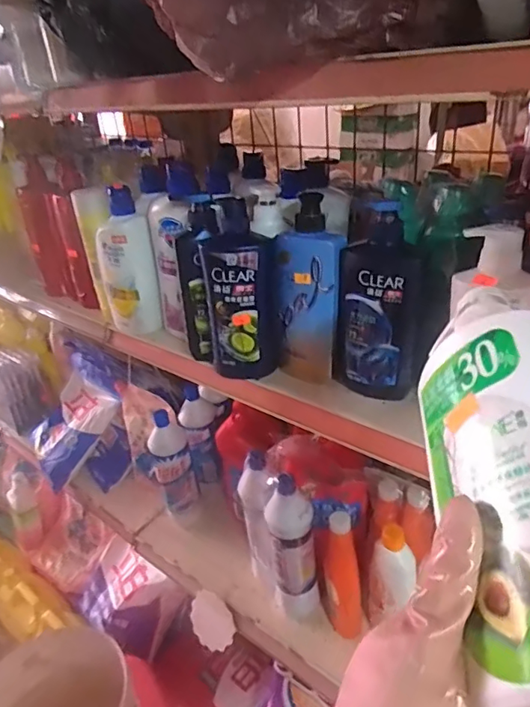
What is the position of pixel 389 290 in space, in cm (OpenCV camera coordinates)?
(13.3, -6.7, 55.1)

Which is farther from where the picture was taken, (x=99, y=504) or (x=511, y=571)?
(x=99, y=504)

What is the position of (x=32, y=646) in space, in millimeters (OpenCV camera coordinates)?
(-352, 443, 784)

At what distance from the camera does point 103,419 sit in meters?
1.199

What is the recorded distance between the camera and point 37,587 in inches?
54.68

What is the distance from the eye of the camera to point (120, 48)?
0.584m

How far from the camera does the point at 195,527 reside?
1.080 meters

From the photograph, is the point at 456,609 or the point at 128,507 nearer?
the point at 456,609

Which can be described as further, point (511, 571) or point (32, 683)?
point (32, 683)

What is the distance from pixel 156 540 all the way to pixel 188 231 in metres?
0.694

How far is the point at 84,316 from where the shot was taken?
125.3cm

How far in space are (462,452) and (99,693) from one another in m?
0.867

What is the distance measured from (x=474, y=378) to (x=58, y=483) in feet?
3.803

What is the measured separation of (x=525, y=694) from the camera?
0.176 metres

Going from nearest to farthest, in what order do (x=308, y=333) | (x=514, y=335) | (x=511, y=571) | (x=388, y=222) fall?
(x=511, y=571)
(x=514, y=335)
(x=388, y=222)
(x=308, y=333)

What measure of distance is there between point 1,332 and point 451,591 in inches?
61.39

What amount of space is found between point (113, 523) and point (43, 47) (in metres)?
0.874

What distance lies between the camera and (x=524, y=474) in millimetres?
211

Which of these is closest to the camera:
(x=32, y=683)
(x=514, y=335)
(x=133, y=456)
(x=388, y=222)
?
(x=514, y=335)

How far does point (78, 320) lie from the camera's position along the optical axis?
125.6 cm

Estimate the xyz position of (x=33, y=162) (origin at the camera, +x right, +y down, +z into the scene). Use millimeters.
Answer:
(-407, -336, 910)

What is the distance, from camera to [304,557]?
804 millimetres

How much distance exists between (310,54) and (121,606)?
1170mm
